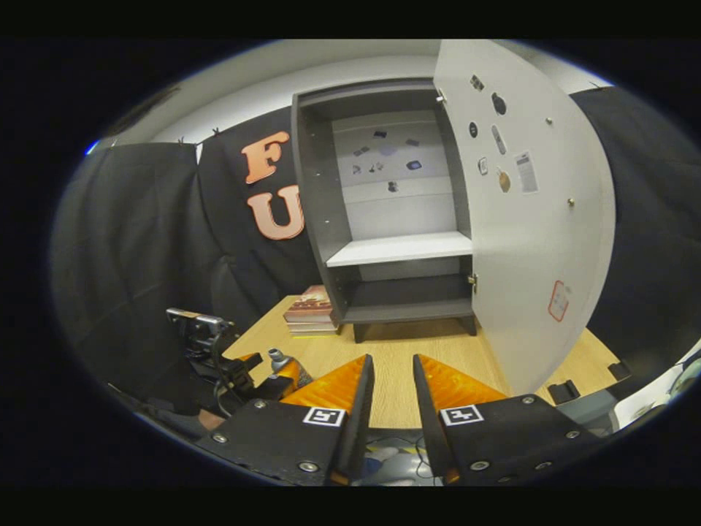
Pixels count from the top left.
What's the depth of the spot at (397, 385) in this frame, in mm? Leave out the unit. 501
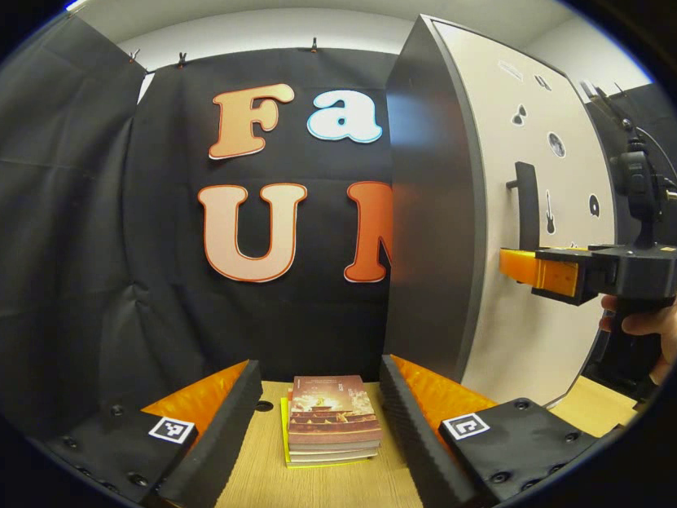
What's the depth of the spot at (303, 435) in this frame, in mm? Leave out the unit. 353
